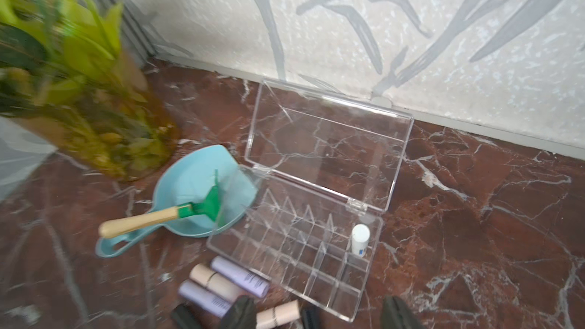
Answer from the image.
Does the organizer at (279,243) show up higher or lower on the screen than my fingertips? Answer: higher
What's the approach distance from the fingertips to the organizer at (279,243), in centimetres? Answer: 20.2 cm
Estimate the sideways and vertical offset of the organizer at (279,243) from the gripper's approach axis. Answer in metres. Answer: left: 0.054 m and down: 0.161 m
